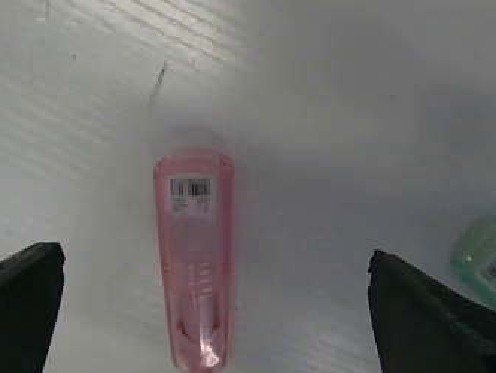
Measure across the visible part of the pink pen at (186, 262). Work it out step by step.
Physical size ≈ 2.5 cm
Edges: (161, 262), (231, 262)
Size in the image = 231 - 161 = 70 px
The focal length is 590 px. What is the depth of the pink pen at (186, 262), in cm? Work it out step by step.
Distance = focal length × physical size / size in the image = 590 × 2.5 / 70 = 21.1 cm
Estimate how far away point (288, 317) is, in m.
0.22
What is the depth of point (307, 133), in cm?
20.0
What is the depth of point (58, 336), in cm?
22.6
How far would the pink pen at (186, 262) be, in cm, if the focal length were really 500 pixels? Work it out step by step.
Distance = focal length × physical size / size in the image = 500 × 2.5 / 70 = 17.9 cm
